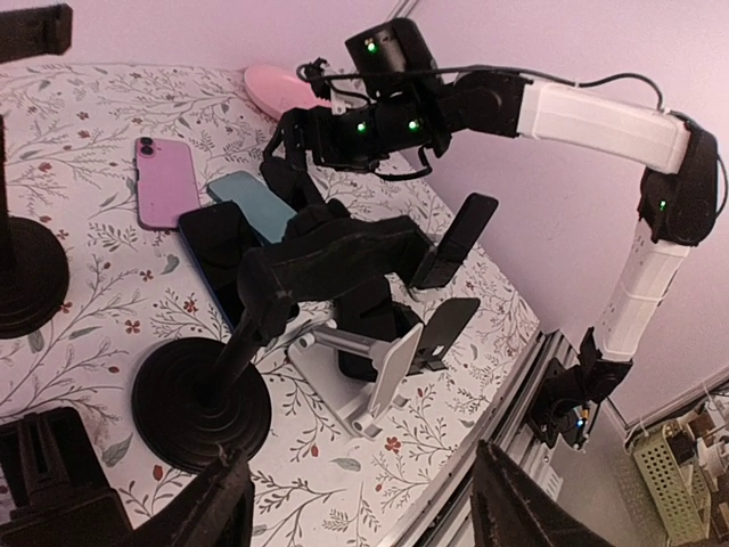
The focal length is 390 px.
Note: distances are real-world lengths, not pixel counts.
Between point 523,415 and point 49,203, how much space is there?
2.052 ft

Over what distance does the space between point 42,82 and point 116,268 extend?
0.329 metres

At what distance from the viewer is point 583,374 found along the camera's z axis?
0.481m

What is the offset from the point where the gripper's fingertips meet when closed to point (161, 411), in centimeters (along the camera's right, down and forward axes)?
(-14.3, 5.1, 14.7)

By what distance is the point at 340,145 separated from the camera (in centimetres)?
39.1

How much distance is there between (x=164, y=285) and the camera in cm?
31.9

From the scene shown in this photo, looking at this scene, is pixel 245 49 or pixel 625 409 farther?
pixel 625 409

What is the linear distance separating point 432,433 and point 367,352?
0.466ft

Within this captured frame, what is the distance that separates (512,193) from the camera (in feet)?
2.382

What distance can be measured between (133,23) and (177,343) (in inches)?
19.15

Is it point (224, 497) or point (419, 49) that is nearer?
point (224, 497)

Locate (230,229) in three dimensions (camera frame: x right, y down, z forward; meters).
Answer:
(-0.131, -0.039, 0.376)

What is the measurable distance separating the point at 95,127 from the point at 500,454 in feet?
1.658

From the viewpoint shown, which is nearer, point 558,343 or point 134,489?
point 134,489

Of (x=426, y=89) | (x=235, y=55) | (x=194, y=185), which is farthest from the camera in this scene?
(x=235, y=55)

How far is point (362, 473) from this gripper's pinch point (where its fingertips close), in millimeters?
256

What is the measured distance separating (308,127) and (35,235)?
28.4 centimetres

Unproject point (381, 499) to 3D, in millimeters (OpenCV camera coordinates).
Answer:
(18, 206, 305)

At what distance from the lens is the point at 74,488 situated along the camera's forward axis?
0.129 meters

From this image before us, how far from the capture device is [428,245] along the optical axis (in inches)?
6.06

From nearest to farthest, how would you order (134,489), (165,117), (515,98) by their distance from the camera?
(134,489)
(515,98)
(165,117)

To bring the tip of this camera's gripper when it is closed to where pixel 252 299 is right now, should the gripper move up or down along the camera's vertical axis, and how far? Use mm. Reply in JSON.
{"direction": "up", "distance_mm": 42}

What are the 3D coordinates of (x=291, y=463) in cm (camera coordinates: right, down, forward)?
(-5.7, 15.8, 28.5)

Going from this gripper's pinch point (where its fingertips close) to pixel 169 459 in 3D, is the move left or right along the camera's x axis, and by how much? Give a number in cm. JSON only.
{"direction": "left", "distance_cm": 13.5}

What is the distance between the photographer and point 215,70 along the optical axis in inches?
23.86

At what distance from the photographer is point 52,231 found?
0.905 ft

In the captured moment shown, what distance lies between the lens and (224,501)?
0.074 metres
